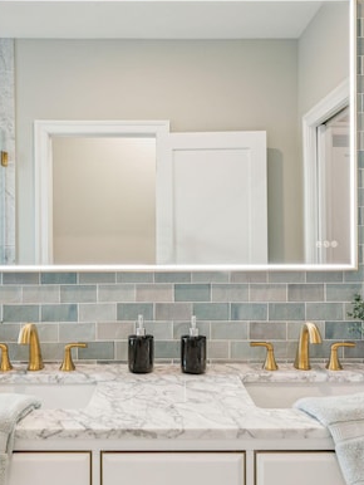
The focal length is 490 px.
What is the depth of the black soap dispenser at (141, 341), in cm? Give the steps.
Opposite edges: (141, 315), (140, 373)
Physical span ≈ 19.0 cm
Span in the image = sqrt((141 - 140)^2 + (373 - 315)^2) = 58 px
Depth = focal length * physical span / span in the image = 490 * 19.0 / 58 = 160.5 cm
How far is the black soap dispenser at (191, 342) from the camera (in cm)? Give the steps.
Opposite edges: (193, 315), (193, 374)
Physical span ≈ 18.8 cm
Span in the image = 374 - 315 = 59 px
Depth = focal length * physical span / span in the image = 490 * 18.8 / 59 = 156.1 cm
